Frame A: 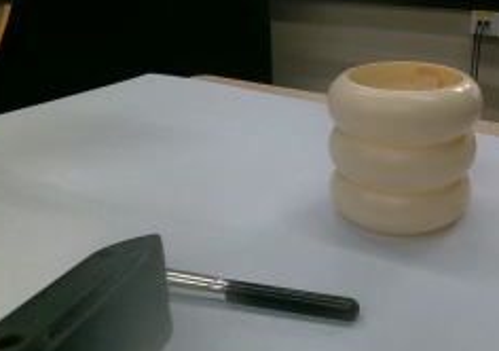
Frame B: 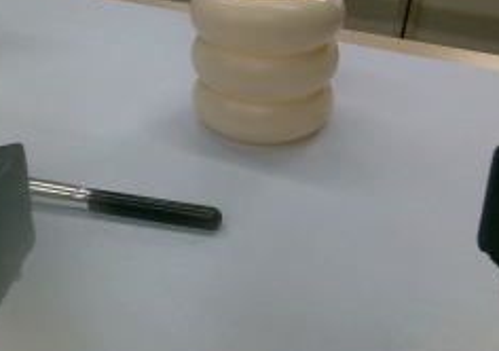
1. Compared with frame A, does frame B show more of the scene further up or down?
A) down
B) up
A
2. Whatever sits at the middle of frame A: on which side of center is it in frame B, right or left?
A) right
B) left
B
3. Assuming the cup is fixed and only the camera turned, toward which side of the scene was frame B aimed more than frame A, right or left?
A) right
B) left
A
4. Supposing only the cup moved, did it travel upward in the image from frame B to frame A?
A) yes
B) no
B
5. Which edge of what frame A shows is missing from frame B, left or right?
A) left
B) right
A
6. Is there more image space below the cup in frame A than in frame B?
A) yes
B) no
B
